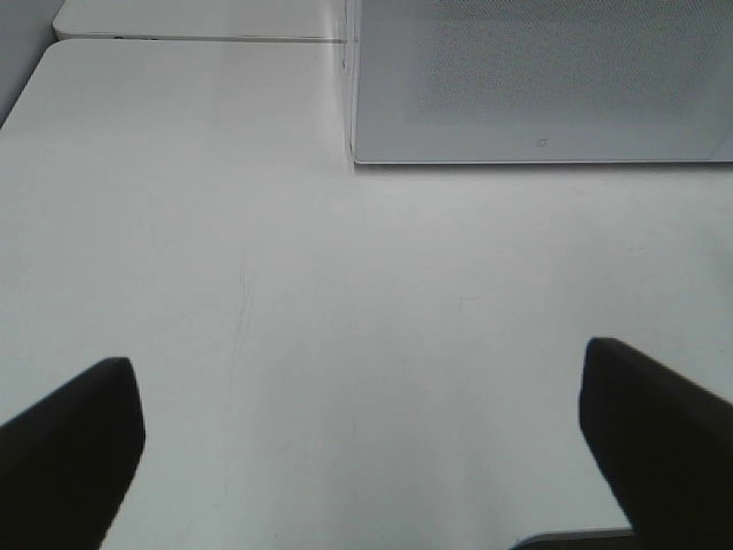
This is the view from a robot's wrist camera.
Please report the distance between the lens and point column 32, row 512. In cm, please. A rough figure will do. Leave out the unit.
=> 8
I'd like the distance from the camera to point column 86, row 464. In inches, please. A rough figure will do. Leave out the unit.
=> 4
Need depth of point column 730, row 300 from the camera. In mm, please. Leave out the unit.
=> 468
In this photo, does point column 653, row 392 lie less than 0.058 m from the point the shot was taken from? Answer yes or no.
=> no
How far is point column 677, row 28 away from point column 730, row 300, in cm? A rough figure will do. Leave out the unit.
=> 22
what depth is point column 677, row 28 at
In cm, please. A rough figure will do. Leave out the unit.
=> 46
